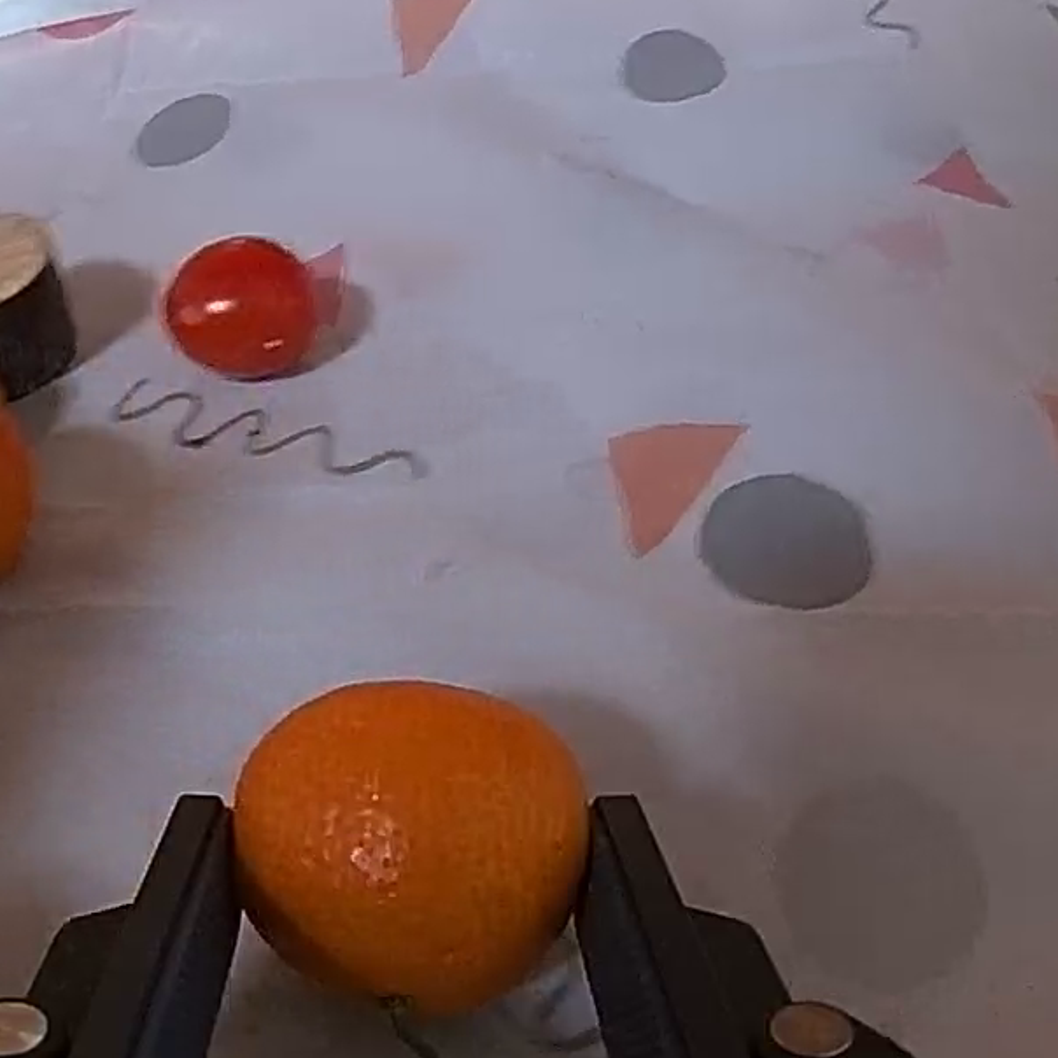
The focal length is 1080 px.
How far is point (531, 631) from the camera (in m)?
0.16
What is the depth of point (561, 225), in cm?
23.8
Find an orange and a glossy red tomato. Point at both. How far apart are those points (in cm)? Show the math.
Orange: pixel (403, 818), depth ~ 10.3 cm
Glossy red tomato: pixel (237, 305), depth ~ 20.1 cm
Gap in the image plane ~ 7.8 cm
Depth gap = 20.1 - 10.3 = 9.8 cm
Distance = sqrt(gap in the image plane**2 + depth gap**2) = sqrt(7.8**2 + 9.8**2) = 12.5 cm
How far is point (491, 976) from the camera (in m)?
0.10
